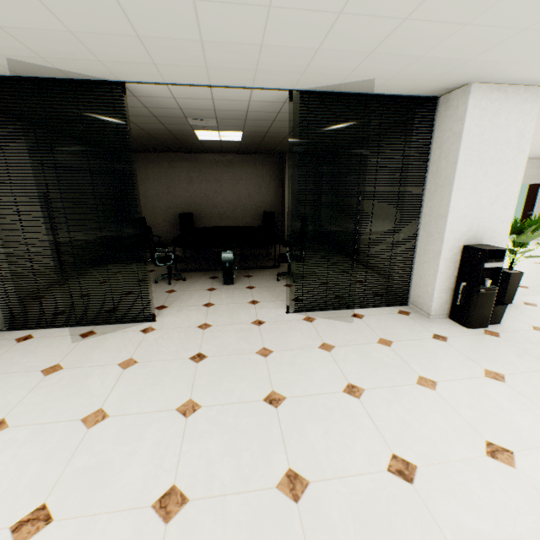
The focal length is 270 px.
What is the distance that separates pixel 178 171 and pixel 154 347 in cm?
707

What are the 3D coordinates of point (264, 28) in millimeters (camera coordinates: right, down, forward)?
(-42, -1861, 2078)

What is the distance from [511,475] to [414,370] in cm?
108

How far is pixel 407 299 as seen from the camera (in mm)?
4465

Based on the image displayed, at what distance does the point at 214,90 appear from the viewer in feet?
11.0

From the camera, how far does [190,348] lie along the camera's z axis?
10.6 ft

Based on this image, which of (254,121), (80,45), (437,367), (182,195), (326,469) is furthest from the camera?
(182,195)

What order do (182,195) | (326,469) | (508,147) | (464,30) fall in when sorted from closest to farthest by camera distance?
(326,469) → (464,30) → (508,147) → (182,195)

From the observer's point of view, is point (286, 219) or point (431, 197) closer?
point (431, 197)

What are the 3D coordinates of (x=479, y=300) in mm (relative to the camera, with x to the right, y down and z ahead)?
(2754, 405, 3547)

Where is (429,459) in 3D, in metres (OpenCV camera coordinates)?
(1.11, 1.32, 1.88)

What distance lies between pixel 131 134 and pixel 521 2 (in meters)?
6.32

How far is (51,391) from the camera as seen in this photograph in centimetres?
254

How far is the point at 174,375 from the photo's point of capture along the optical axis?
274cm

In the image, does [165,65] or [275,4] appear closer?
[275,4]

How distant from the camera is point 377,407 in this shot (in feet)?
7.67

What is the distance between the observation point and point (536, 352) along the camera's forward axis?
10.3ft

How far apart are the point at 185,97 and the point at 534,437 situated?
4.98 meters

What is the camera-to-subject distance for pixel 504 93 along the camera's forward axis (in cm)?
321

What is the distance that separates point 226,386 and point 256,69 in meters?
3.20

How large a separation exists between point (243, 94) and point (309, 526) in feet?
13.9

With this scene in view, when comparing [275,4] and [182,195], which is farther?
[182,195]

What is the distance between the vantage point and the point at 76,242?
627 centimetres
